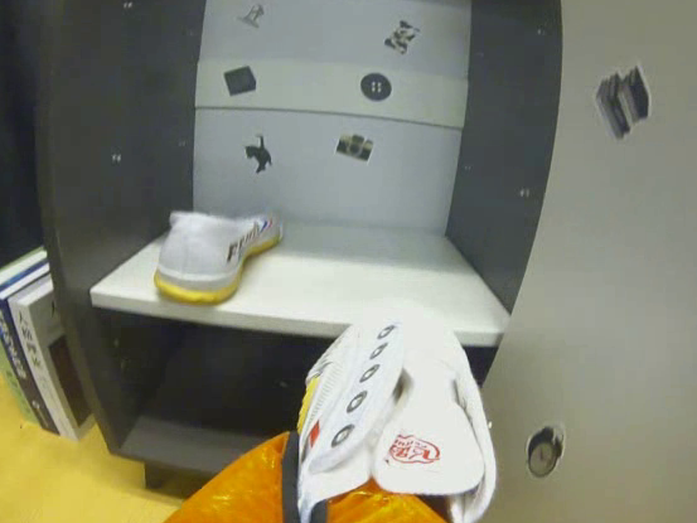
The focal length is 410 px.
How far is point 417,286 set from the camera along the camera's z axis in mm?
374

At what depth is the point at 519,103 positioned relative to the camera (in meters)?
0.327

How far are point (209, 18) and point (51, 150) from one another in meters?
0.356

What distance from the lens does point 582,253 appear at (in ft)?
0.738

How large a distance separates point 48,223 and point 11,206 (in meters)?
0.585

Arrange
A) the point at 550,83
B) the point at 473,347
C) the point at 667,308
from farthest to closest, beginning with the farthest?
1. the point at 473,347
2. the point at 550,83
3. the point at 667,308

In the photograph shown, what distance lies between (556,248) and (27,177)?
2.755ft

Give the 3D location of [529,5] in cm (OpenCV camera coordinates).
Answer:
(16.9, -26.2, 27.4)

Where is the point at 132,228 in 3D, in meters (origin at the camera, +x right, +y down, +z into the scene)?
(-0.209, -0.038, 0.363)

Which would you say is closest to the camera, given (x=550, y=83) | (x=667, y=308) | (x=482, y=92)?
(x=667, y=308)

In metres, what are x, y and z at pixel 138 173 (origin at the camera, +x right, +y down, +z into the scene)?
(-0.204, -0.101, 0.359)

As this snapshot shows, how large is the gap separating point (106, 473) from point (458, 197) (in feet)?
1.970

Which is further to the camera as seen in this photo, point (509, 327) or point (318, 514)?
point (509, 327)

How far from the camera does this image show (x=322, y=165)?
51.6cm

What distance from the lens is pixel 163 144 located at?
16.07 inches

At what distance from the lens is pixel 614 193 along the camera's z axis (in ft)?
0.643

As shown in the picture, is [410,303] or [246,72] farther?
[246,72]

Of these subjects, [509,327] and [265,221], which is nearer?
[509,327]

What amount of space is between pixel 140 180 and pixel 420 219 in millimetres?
349

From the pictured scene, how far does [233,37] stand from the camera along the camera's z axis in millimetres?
447

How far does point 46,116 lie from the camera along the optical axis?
0.206 metres

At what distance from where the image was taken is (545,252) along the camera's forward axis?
0.268 metres

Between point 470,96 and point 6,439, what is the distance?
2.698ft
